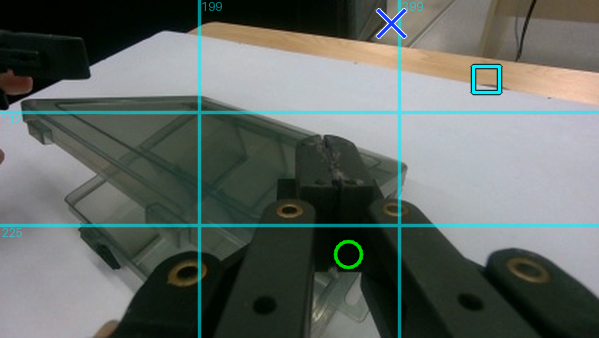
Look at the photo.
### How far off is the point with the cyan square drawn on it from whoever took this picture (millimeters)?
356

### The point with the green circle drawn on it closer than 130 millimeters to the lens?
Yes

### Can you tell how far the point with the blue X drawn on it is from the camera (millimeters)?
2182

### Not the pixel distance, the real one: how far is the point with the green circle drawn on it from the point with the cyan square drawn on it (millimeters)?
363

